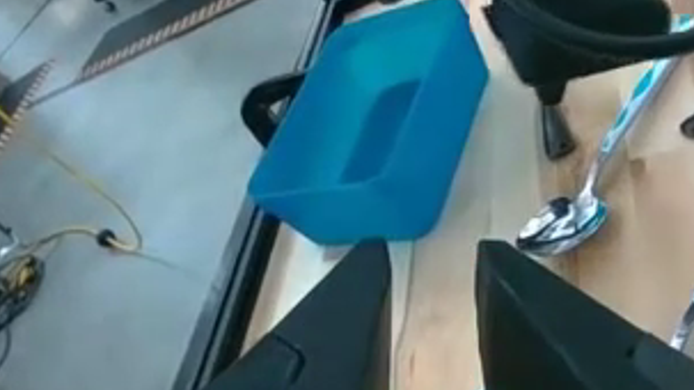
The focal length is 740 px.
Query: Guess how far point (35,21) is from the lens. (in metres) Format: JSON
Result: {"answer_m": 5.370}
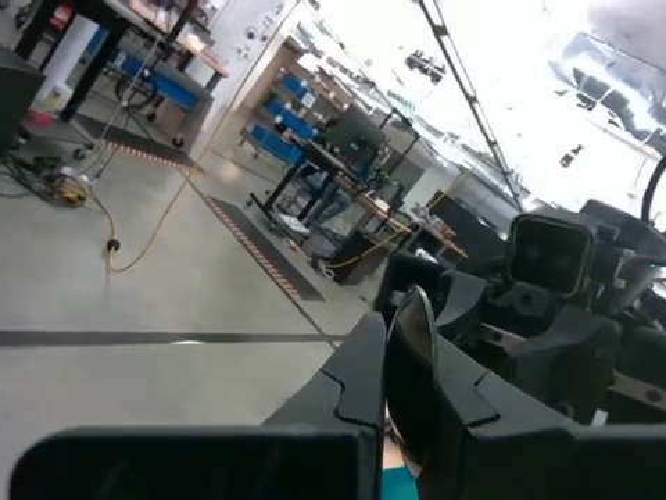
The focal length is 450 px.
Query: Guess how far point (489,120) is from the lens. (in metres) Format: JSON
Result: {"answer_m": 5.024}
